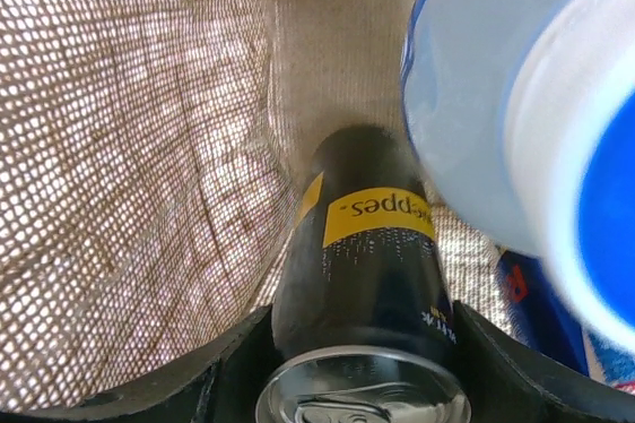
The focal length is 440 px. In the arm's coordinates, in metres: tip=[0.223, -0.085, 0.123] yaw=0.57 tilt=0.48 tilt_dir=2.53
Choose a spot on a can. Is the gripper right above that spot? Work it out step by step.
Can: pixel (363, 400)
Spot straight below the gripper: (363, 316)
Gap right in the image ≈ 0.010 m
Gap up in the image ≈ 0.006 m, ignoring height (the point only appears below the landing spot because of the viewpoint)
Image right, in the arm's axes = (cos(yaw), sin(yaw)) = (cos(0.57), sin(0.57)) = (0.842, 0.540)
Image up, in the arm's axes = (-sin(yaw), cos(yaw)) = (-0.540, 0.842)
Move = gap right × image right + gap up × image up = 0.010 × (0.842, 0.540) + 0.006 × (-0.540, 0.842) = (0.005, 0.010) m
Goal = tip + move = (0.223, -0.085) + (0.005, 0.010) = (0.228, -0.075) m
Distance to move = √(0.005² + 0.010²) = 0.011 m
Lined up (within 0.02 m)? 0.011 < 0.02, so yes
